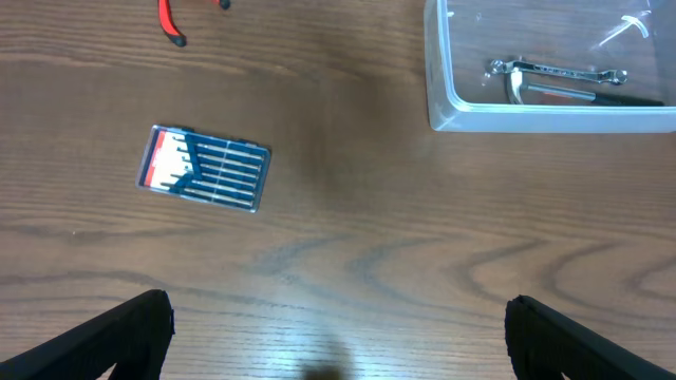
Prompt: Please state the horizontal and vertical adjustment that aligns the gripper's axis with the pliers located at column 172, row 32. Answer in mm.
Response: left by 195, then up by 63

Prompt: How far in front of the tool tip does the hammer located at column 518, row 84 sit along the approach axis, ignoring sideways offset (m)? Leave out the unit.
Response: 0.339

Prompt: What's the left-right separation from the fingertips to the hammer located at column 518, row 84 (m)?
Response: right by 0.206

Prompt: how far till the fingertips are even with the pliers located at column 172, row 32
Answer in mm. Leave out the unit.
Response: 363

